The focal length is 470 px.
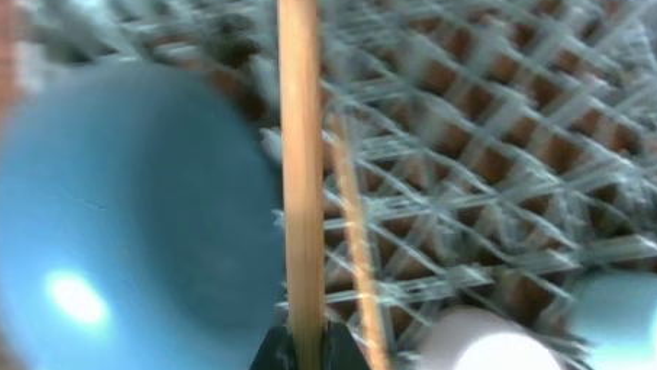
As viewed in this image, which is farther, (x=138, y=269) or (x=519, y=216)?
(x=519, y=216)

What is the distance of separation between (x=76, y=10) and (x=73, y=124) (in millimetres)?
225

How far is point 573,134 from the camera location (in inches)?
14.96

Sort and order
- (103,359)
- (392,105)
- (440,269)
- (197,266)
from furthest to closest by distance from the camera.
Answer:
(392,105)
(440,269)
(197,266)
(103,359)

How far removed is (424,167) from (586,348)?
170 mm

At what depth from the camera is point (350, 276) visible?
0.363 metres

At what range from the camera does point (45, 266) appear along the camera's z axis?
7.15 inches

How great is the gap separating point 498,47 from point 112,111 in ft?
1.039

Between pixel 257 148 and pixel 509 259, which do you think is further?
pixel 509 259

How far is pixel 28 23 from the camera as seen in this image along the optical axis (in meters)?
0.325

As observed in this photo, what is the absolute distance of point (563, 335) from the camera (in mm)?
342

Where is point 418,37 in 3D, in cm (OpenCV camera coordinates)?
(7.6, -12.6, 40.4)

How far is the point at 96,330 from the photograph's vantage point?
0.187 m

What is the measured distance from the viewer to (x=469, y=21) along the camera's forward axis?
407mm

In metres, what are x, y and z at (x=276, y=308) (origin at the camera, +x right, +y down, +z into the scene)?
(-0.031, 0.073, 0.277)

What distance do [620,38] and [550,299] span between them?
0.227 m

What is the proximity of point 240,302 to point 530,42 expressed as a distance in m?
0.324

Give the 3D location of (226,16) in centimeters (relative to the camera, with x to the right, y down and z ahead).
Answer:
(-8.9, -14.8, 41.2)

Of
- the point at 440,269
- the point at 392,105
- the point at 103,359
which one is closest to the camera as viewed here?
the point at 103,359

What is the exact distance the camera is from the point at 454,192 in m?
0.376

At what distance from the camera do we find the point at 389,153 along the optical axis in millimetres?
383

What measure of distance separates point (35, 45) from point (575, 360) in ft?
1.460

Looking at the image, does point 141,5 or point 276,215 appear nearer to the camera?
point 276,215
